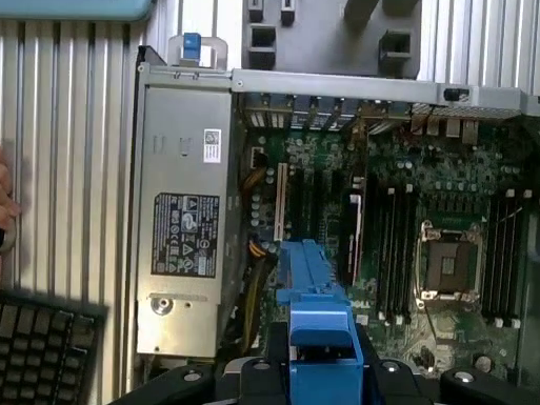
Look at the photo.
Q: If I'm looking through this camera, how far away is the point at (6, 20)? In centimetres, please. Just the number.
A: 49.3
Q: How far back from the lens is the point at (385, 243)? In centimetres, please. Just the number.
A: 45.9
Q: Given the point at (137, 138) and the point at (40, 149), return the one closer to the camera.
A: point at (137, 138)
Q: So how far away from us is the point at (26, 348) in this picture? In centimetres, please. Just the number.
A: 47.2
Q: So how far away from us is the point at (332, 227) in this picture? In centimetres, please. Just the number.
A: 47.1
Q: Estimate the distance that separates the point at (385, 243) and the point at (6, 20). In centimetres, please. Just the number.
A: 50.8
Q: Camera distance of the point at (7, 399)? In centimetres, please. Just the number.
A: 47.0
